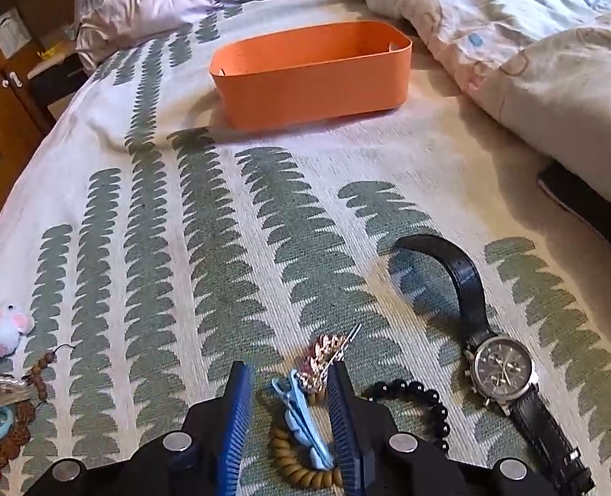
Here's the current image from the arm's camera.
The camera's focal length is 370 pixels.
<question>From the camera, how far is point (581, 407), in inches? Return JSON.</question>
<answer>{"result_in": 5.9}</answer>
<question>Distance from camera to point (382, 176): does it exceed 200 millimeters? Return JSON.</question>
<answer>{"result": true}</answer>
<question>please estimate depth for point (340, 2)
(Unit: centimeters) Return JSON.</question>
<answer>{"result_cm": 64.1}</answer>
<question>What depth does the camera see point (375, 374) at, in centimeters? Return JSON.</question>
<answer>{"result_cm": 18.8}</answer>
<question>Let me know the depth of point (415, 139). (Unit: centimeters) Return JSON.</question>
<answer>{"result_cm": 31.4}</answer>
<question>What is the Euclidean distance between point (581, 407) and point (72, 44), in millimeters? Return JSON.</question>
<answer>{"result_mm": 1802}</answer>
